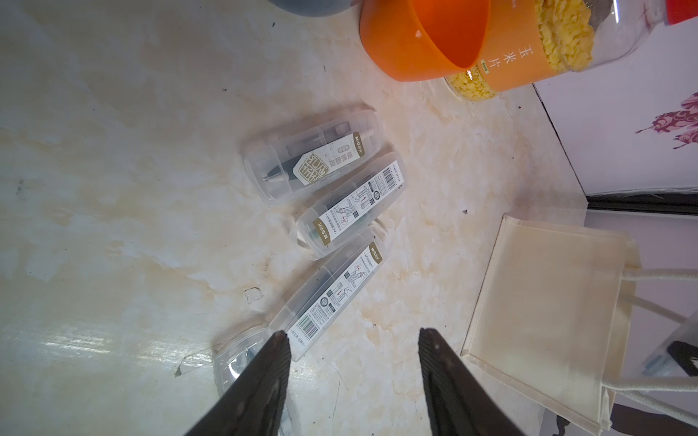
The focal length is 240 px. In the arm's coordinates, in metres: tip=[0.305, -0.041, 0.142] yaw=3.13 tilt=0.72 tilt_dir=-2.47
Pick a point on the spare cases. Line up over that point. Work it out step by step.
Spare cases: at (332, 287)
Where the gripper would land: (263, 270)
Error right in the image ≈ 0.054 m
Error up in the image ≈ -0.019 m
Image right, in the arm's axes = (cos(yaw), sin(yaw)) = (cos(3.13), sin(3.13)) = (-1.000, 0.012)
Image up, in the arm's axes = (-sin(yaw), cos(yaw)) = (-0.012, -1.000)
Move = error right × image right + error up × image up = 0.054 × (-1.000, 0.012) + (-0.019) × (-0.012, -1.000) = (-0.054, 0.020) m
New position = tip + move = (0.305, -0.041) + (-0.054, 0.020) = (0.251, -0.021) m
Distance to move = √((-0.054)² + 0.020²) = 0.058 m
Lined up before the move (within 0.02 m)? 0.058 ≥ 0.02, so no
